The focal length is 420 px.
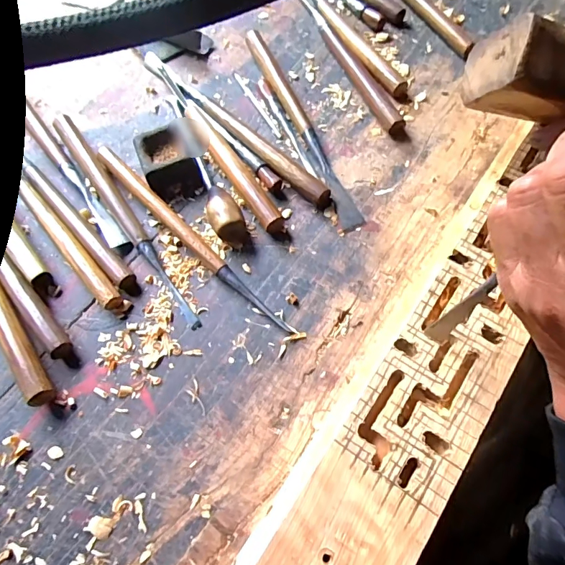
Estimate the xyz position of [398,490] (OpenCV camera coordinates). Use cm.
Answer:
(6.8, 12.2, 24.5)

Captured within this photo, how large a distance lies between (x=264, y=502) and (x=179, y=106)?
0.357 meters

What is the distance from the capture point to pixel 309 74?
1.417 feet

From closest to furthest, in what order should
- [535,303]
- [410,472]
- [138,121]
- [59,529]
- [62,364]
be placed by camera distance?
[535,303] → [410,472] → [59,529] → [62,364] → [138,121]

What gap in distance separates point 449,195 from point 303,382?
204 mm

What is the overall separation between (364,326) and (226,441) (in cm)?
13.0

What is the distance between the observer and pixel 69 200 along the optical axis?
1.240 feet

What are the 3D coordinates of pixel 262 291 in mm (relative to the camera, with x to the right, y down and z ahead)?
(-16, 7, 334)

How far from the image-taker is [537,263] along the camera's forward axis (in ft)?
0.595

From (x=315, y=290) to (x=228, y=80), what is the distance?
0.835ft

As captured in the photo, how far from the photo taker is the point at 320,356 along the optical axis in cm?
31.0

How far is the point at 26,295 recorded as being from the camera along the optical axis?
329mm

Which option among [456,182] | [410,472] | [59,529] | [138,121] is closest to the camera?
[410,472]

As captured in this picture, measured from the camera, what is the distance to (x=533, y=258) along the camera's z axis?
7.16 inches

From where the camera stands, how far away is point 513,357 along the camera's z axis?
27.3 centimetres

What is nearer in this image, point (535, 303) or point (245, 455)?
point (535, 303)

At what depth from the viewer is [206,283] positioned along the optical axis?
340 mm

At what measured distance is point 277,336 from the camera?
31.7cm

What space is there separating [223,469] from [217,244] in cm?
17.5

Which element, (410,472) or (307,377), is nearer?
(410,472)

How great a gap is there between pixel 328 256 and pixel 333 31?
263mm

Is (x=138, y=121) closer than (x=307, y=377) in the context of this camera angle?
No

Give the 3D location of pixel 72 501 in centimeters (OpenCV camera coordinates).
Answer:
(-14.1, 14.7, 28.0)
